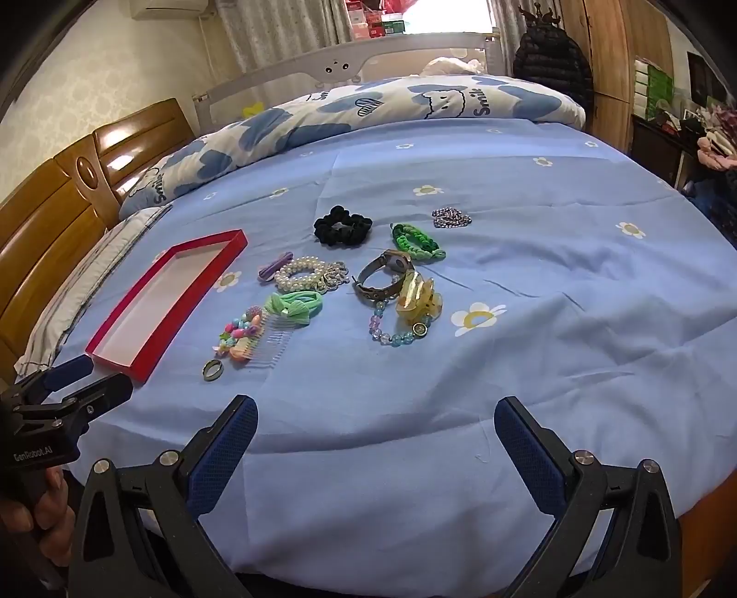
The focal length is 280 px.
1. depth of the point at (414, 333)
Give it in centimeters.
22.9 cm
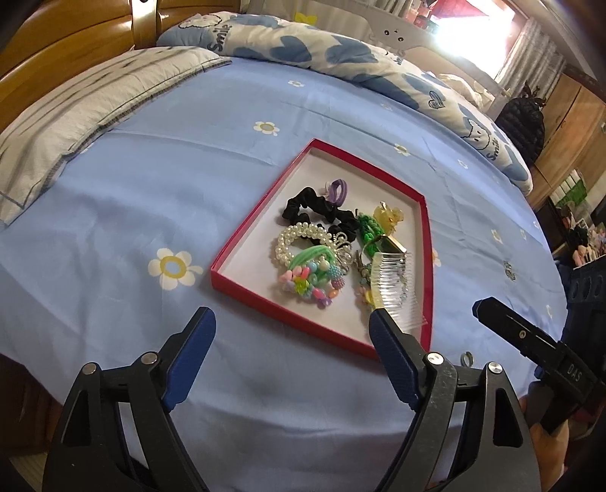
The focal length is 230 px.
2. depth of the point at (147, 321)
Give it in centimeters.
15.7 cm
